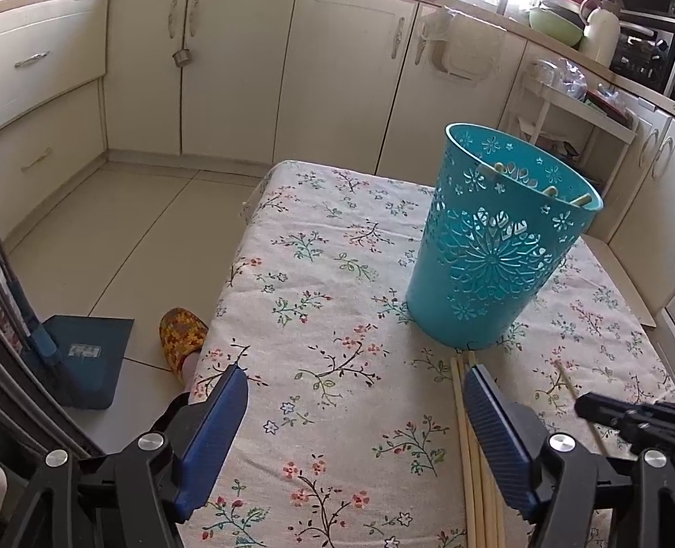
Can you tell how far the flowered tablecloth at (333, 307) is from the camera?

Maybe 30.1 centimetres.

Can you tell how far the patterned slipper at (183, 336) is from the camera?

Maybe 64.4 centimetres.

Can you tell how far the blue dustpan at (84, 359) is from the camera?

Maybe 60.4 centimetres.

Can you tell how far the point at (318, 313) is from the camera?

Maybe 29.4 centimetres.

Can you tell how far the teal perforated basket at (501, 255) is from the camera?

Maybe 21.7 centimetres.

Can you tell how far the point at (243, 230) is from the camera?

Maybe 105.6 centimetres.

